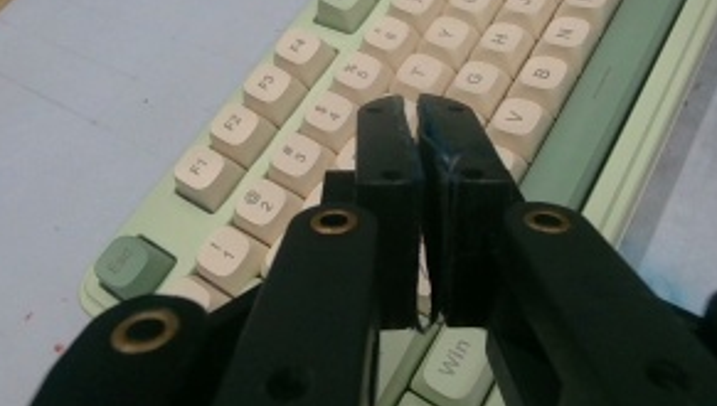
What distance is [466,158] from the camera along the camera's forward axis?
8.9cm

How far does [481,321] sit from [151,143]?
0.20 meters

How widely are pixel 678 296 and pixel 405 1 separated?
134 mm

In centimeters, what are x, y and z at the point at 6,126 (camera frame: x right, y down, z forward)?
(-18.5, -4.1, 28.6)

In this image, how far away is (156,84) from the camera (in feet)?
0.88

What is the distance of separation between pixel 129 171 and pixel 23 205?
0.06 meters

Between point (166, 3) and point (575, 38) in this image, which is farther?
point (166, 3)

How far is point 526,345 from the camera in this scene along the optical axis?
7.7 cm

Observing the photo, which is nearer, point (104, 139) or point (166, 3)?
point (104, 139)

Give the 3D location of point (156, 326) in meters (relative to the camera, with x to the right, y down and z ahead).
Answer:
(-0.024, 0.015, 0.067)

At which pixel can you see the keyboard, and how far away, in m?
(548,30), 0.176 m

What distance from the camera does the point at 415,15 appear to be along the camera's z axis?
190 mm

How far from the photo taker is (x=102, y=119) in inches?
10.51

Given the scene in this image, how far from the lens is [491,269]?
0.09 meters

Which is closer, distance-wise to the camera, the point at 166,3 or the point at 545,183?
the point at 545,183

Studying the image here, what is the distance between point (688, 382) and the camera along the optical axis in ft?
0.17

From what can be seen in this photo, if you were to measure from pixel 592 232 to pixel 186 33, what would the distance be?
0.851ft

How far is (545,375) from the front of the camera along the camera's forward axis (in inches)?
2.86
